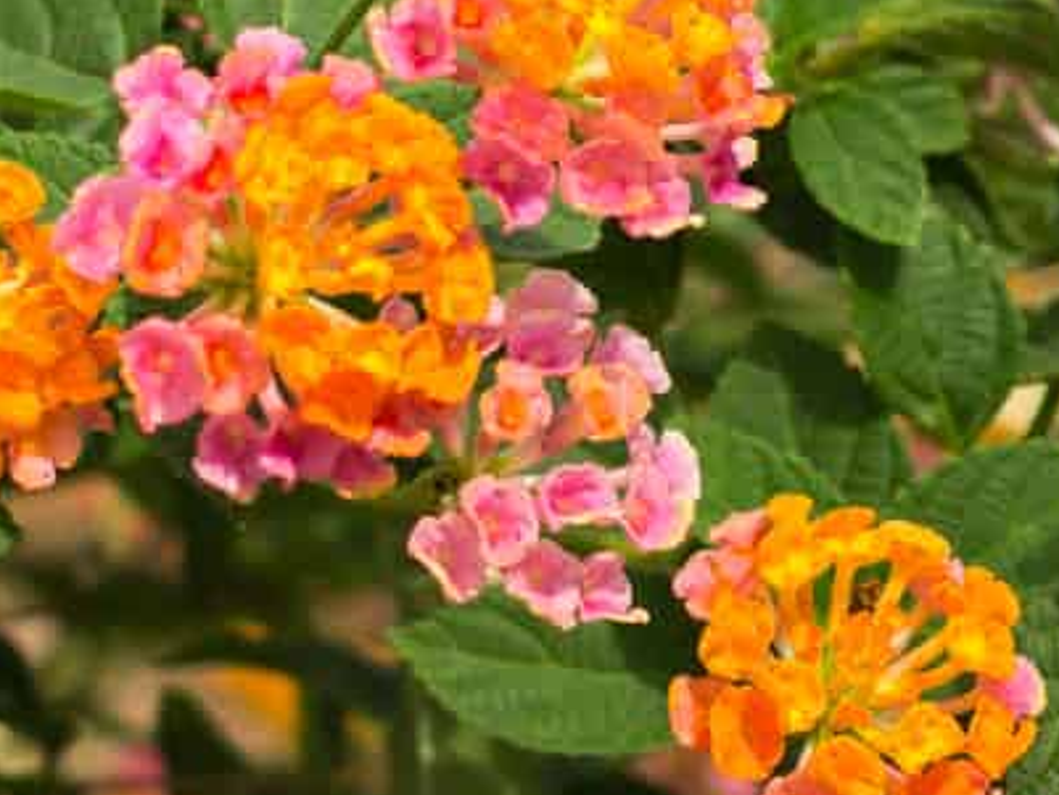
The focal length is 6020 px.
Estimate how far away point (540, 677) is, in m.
0.55
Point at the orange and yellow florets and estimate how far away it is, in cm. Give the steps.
Location: (854, 674)
Opposite edges: (690, 558), (996, 780)
Apparent span = √((996 − 690)² + (780 − 558)²) = 378 px
True span ≈ 3.2 cm
Depth = focal length × true span / apparent span = 6020 × 3.2 / 378 = 51.0 cm
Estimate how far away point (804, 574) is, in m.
0.52
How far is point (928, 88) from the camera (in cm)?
58.4
